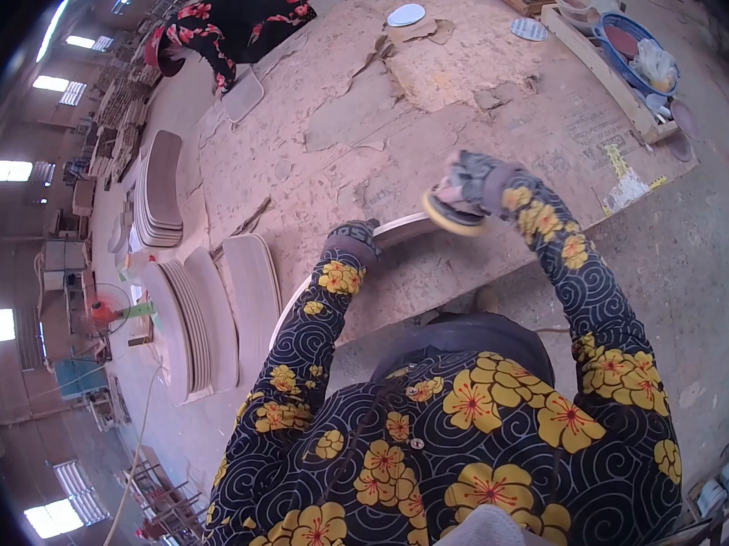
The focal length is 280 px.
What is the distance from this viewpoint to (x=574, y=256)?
0.269 meters

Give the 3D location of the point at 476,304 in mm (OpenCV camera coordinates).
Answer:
(548, 152, 1288)

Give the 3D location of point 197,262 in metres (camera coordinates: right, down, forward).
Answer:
(-0.628, -0.045, 0.922)

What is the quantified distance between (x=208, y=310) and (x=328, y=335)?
0.764 metres

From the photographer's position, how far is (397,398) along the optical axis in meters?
0.287

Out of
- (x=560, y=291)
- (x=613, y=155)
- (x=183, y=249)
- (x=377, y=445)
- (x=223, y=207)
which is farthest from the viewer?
(x=183, y=249)

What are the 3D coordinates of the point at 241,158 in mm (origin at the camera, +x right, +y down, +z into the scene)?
(-442, -411, 876)

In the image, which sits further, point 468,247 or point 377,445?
point 468,247

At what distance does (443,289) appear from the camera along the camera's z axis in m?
0.610

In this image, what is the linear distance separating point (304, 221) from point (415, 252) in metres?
0.324

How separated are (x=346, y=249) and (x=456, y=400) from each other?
0.978 ft

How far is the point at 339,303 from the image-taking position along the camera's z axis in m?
0.435

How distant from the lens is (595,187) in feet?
1.499

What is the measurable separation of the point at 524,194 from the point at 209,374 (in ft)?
3.603

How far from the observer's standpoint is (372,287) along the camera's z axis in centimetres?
68.4

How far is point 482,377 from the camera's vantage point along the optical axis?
0.240 meters

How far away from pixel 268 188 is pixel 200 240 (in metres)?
0.417

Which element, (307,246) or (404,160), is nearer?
(404,160)

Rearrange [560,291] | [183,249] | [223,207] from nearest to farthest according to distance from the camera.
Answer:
[560,291] → [223,207] → [183,249]

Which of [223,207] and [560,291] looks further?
[223,207]

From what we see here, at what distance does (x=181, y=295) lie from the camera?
0.924m

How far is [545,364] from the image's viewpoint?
40.2cm

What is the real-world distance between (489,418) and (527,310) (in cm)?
123.1
